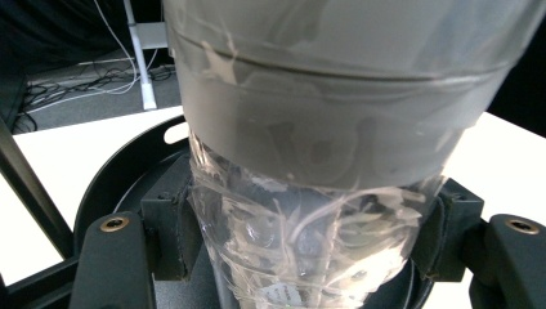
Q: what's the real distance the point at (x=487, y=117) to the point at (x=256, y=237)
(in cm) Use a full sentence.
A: The actual distance between the point at (x=487, y=117) and the point at (x=256, y=237) is close to 45.9 cm.
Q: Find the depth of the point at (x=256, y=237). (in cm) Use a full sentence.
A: Along the camera's viewing axis, the point at (x=256, y=237) is 6.6 cm out.
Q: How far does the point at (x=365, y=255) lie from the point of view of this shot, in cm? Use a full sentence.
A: Measured from the camera, the point at (x=365, y=255) is 6.9 cm away.
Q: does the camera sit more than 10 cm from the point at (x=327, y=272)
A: No
